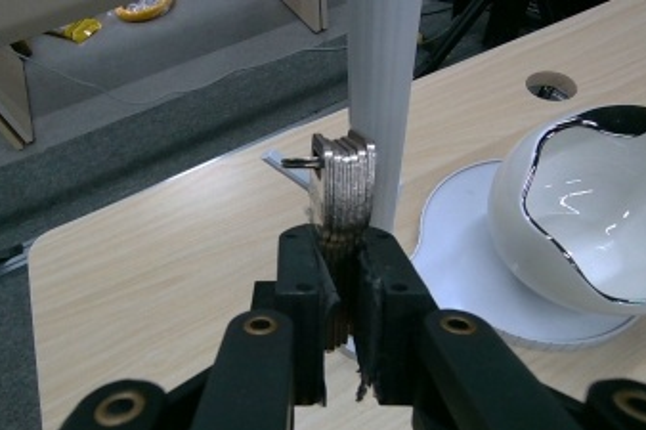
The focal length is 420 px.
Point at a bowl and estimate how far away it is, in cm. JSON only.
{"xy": [597, 195], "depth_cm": 29.5}
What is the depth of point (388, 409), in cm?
27.8
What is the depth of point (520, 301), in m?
0.29
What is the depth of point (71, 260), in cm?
37.8
